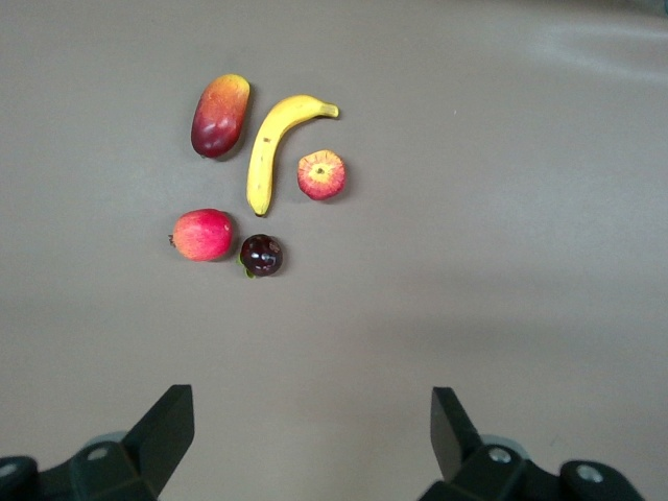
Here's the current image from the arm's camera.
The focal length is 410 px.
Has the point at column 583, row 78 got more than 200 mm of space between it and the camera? Yes.
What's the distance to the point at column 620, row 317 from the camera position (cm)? 61.1 cm.
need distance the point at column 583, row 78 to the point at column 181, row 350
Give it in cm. 72.6 cm.
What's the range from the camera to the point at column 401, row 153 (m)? 0.597 m.
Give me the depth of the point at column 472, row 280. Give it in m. 0.609 m.
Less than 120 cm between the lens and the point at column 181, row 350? Yes.
